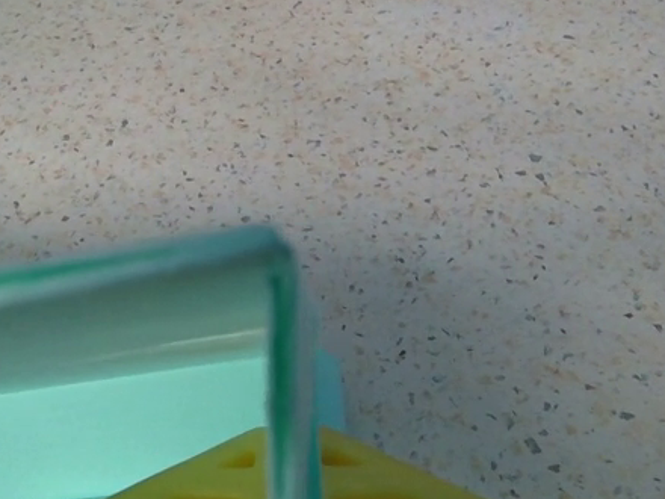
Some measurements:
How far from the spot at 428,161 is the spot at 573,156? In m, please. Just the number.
0.05
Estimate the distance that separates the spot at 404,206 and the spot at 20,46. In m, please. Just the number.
0.22
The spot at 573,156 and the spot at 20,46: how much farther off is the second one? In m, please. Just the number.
0.06
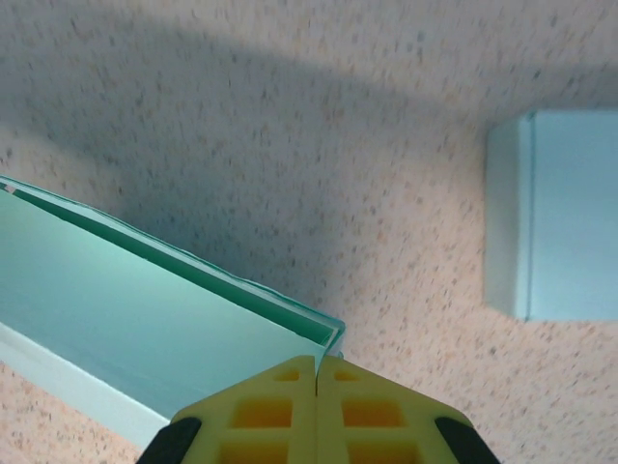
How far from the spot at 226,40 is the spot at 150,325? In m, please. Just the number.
0.17
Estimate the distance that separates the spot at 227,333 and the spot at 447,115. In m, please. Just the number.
0.18
